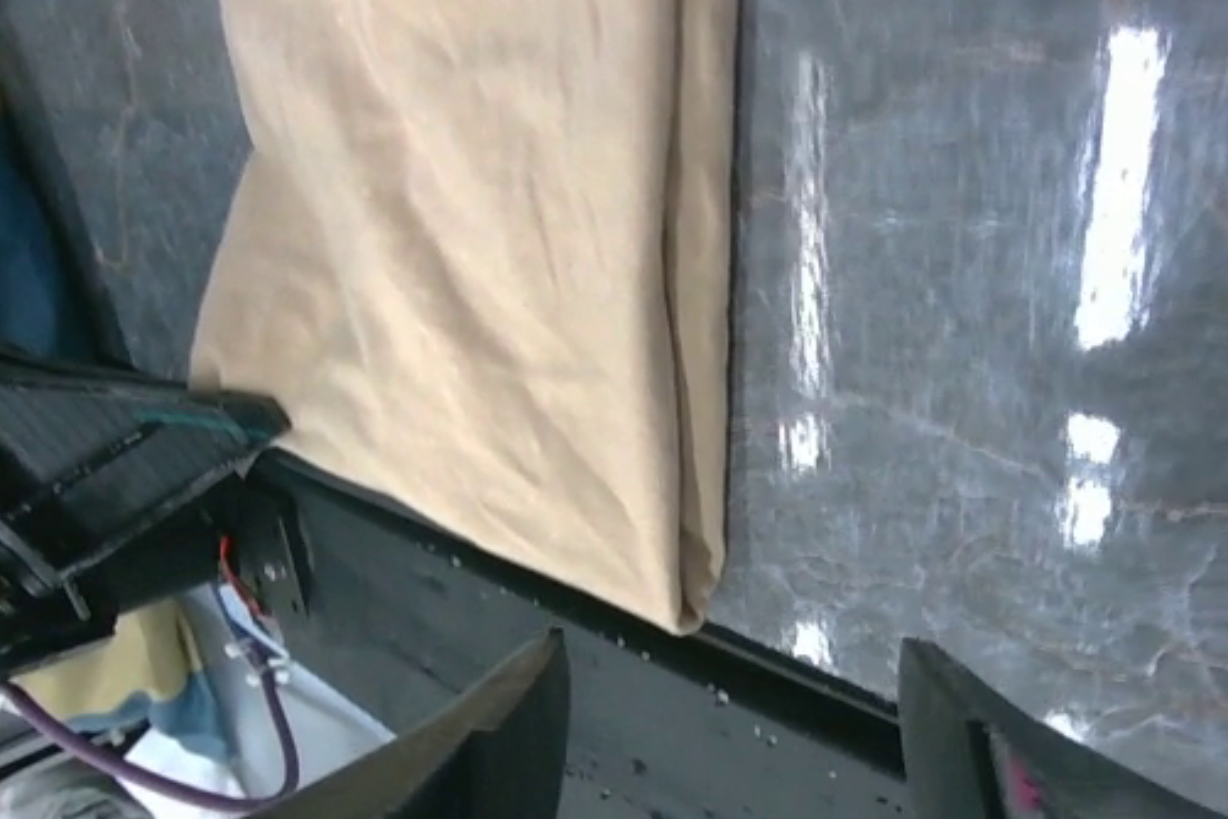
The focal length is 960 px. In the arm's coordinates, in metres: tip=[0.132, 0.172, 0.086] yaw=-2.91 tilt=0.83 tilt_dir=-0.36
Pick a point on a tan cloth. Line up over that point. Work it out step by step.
Tan cloth: pixel (469, 278)
Going straight down, the gripper lands at: (971, 507)
Gap right in the image ≈ -0.151 m
Gap up in the image ≈ 0.030 m
Image right, in the arm's axes = (cos(yaw), sin(yaw)) = (cos(-2.91), sin(-2.91)) = (-0.973, -0.230)
Image up, in the arm's axes = (-sin(yaw), cos(yaw)) = (0.230, -0.973)
Move = gap right × image right + gap up × image up = -0.151 × (-0.973, -0.230) + 0.030 × (0.230, -0.973) = (0.154, 0.006) m
Goal = tip + move = (0.132, 0.172) + (0.154, 0.006) = (0.286, 0.178) m
Distance to move = √(0.154² + 0.006²) = 0.154 m
Already lined up (within 0.02 m)? 0.154 ≥ 0.02, so no
